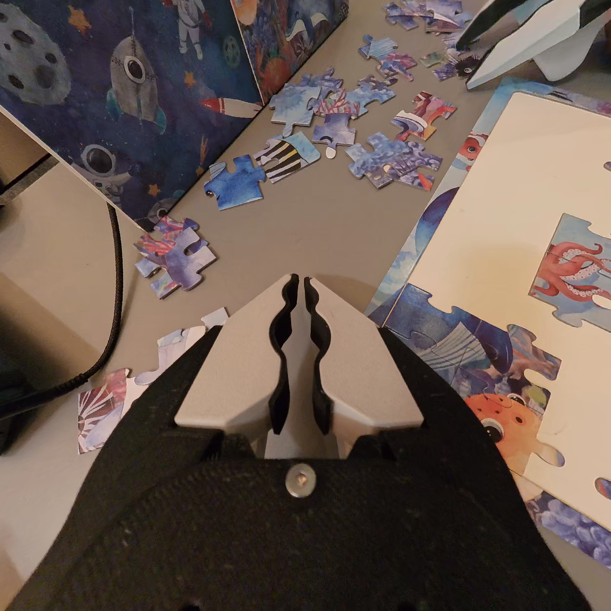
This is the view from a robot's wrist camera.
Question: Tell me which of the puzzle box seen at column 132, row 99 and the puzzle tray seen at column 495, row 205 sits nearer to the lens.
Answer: puzzle box

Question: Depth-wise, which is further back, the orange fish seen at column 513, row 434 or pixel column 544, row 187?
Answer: pixel column 544, row 187

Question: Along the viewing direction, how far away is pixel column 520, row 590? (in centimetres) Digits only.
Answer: 3.8

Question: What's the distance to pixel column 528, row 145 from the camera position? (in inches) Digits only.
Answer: 7.7

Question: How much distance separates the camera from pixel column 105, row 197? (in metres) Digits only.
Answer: 0.157

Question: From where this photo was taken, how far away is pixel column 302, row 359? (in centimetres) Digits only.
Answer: 15.6

